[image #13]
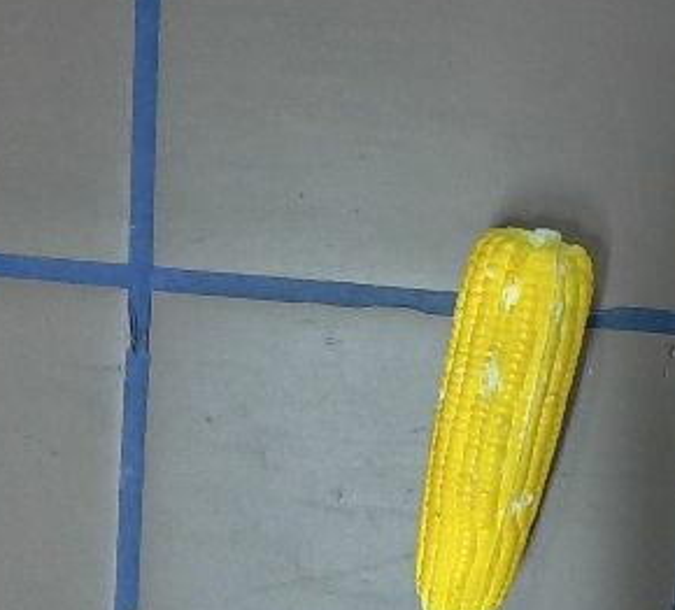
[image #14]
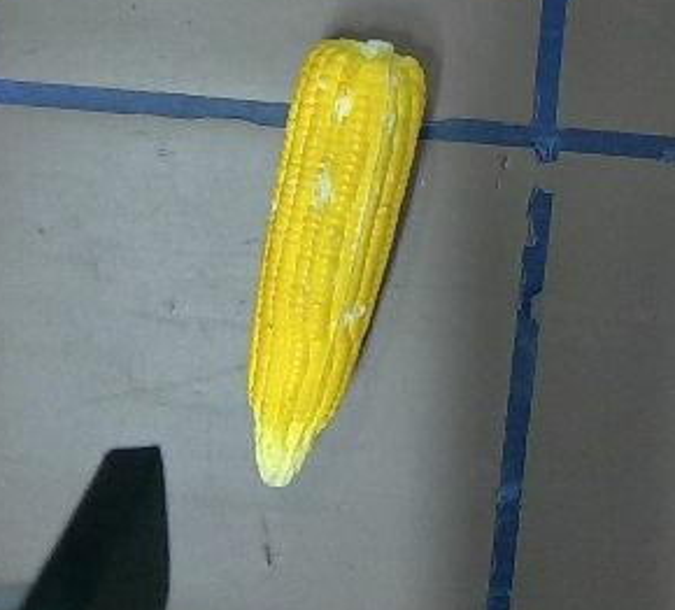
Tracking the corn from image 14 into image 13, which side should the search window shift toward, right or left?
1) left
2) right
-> 2
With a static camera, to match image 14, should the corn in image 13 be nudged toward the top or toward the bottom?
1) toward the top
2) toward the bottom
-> 1
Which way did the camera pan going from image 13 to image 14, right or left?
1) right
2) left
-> 1
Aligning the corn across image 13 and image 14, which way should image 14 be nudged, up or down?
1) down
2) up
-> 1
